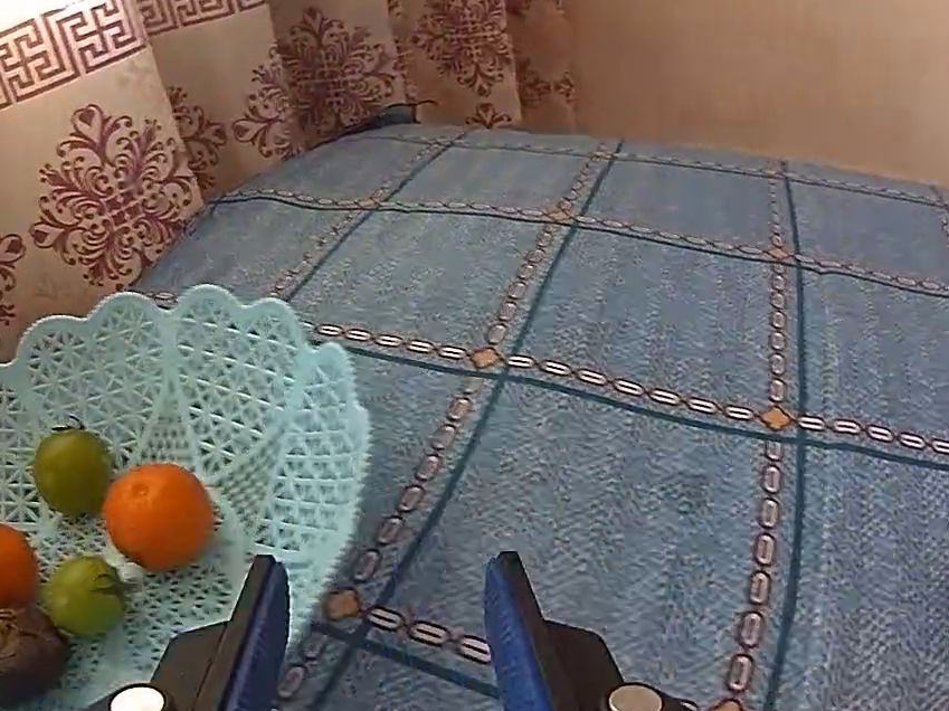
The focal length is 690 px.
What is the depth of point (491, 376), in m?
0.29
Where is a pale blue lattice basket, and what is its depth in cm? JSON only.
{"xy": [215, 384], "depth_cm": 28.0}
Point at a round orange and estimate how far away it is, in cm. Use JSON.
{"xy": [159, 510], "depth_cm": 22.2}
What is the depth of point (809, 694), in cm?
16.4
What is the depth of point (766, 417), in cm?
24.8
